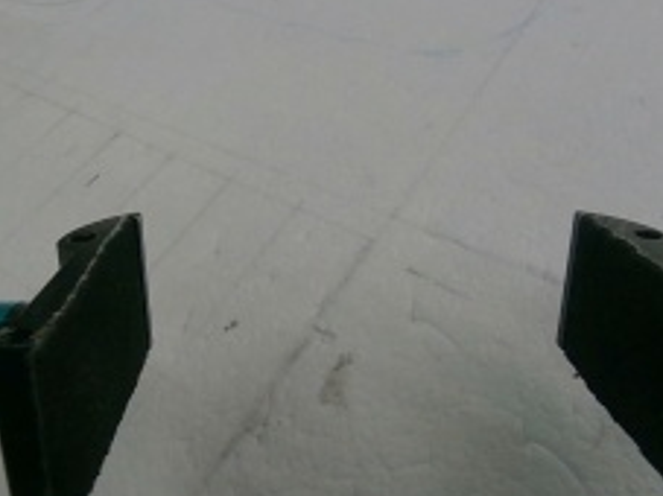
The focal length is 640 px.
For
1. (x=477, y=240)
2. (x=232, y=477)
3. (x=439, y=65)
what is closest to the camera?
(x=232, y=477)

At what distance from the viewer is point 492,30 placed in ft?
0.577

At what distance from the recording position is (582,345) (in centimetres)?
10.5

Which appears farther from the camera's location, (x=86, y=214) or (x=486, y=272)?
(x=86, y=214)

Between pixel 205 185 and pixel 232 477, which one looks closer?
pixel 232 477

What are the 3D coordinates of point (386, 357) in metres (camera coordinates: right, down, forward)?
(0.010, 0.021, 0.122)

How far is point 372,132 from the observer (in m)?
0.158

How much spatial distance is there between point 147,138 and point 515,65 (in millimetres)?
98

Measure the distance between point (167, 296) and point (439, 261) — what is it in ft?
0.190

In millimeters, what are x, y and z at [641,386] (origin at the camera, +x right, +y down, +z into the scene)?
(38, 17, 82)

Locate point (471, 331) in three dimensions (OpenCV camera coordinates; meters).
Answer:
(0.026, 0.016, 0.123)

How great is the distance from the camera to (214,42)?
18.7 cm

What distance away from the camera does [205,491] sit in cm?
11.0

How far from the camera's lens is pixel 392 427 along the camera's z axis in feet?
0.373

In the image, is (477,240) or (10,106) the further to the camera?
(10,106)

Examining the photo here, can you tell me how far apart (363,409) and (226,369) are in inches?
1.09

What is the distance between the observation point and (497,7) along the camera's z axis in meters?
0.182

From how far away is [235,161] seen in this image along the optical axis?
15.6 centimetres

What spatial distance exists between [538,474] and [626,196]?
0.209 feet

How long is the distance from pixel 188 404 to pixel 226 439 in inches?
0.42

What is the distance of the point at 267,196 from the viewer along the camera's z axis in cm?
14.8

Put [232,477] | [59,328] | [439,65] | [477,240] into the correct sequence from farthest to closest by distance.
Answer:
[439,65], [477,240], [232,477], [59,328]

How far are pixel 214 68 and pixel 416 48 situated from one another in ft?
0.187
